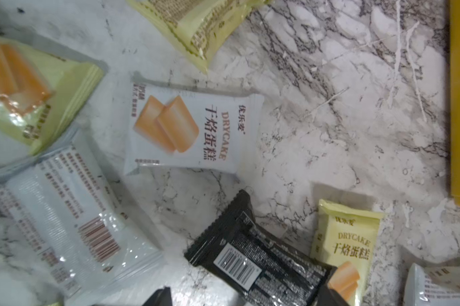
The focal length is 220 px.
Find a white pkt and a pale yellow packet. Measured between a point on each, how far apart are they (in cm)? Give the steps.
White pkt: at (51, 191), depth ≈ 11.1 cm
Pale yellow packet: at (344, 243), depth ≈ 15.2 cm
Gap in the image plane ≈ 16.8 cm
Depth gap = 15.2 - 11.1 = 4.1 cm
Total distance = √(gap in the image plane² + depth gap²) = √(16.8² + 4.1²) = 17.3 cm
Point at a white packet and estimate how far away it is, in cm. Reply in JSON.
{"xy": [439, 297], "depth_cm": 16.4}
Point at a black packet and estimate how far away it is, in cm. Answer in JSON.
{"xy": [277, 278], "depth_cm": 13.4}
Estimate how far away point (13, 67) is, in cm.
9.7
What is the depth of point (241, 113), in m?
0.135
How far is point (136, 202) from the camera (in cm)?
13.4
